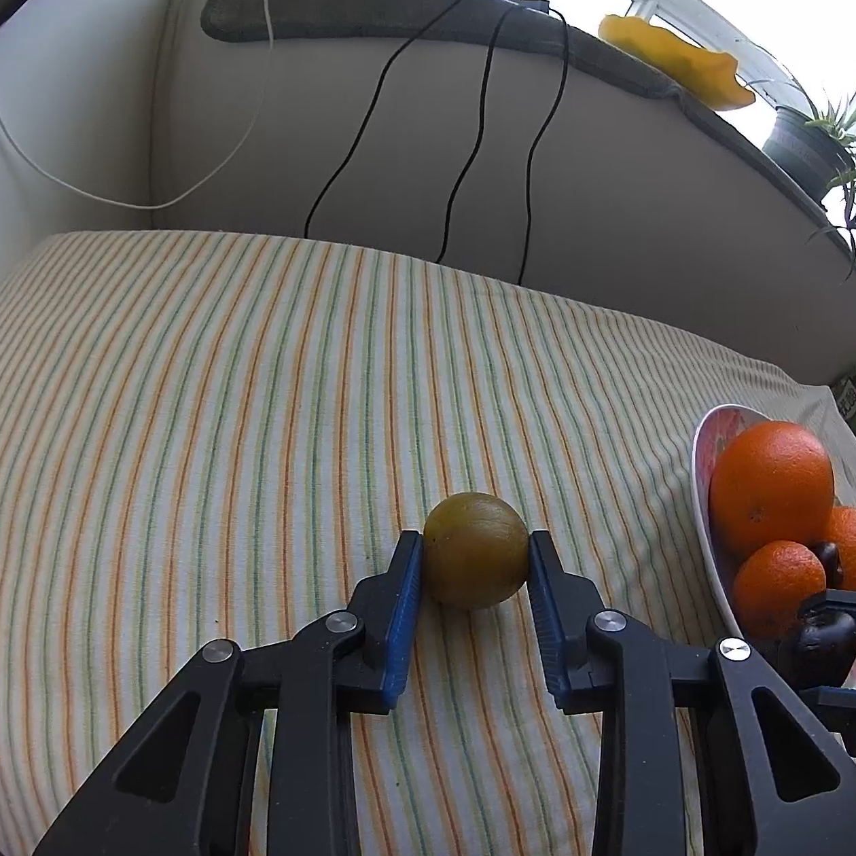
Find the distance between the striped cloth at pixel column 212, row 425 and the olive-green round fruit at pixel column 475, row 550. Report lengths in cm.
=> Estimated: 10.2 cm.
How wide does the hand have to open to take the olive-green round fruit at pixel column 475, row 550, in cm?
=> Maybe 2.9 cm.
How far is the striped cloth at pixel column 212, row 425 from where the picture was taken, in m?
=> It's 0.128 m away.
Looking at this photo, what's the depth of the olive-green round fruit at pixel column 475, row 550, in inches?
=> Close to 4.2 in.
